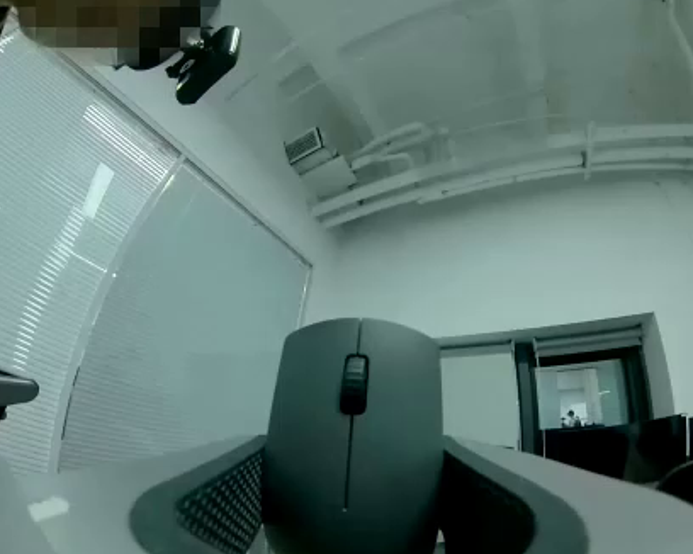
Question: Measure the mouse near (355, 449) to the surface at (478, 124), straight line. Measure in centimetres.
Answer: My estimate is 242.1 centimetres.

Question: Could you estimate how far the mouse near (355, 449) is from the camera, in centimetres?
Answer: The depth is 7.7 centimetres.

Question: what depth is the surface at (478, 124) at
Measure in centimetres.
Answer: 182.7 centimetres or so.

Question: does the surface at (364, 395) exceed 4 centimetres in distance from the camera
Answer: yes

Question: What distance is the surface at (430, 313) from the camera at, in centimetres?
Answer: Looks like 157.2 centimetres.

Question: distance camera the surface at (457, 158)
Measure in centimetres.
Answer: Roughly 153.8 centimetres.

